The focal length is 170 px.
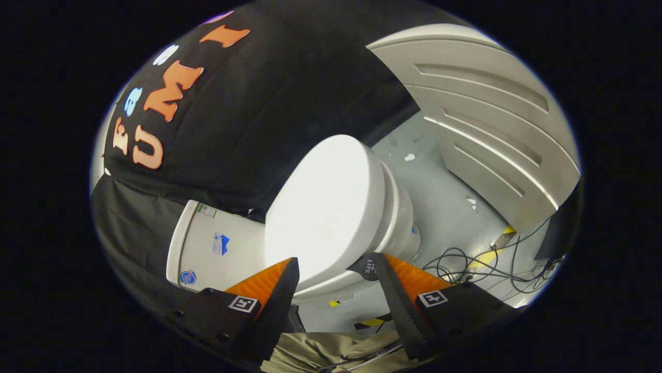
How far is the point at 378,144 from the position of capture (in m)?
1.082

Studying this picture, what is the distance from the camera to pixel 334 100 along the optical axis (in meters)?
0.851

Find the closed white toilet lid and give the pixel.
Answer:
[323,207]

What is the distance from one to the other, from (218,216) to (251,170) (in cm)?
65.0

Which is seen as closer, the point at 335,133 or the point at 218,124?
the point at 218,124

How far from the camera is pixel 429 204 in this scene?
2.169ft

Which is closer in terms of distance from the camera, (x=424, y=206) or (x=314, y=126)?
(x=424, y=206)

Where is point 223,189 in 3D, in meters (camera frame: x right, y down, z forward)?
(-0.858, 0.000, 1.066)

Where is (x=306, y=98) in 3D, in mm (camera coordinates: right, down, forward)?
(-164, -586, 791)

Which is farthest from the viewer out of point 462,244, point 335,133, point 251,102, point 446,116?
point 335,133

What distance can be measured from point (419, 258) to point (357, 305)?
40.0cm

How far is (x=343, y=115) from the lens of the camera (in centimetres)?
95.7

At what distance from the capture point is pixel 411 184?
77.4 cm

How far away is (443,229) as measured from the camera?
0.561 m

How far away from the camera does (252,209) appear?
1.341m

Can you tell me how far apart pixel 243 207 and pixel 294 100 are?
3.517ft

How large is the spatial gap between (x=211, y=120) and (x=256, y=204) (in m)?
0.896

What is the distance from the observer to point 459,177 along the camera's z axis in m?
0.603
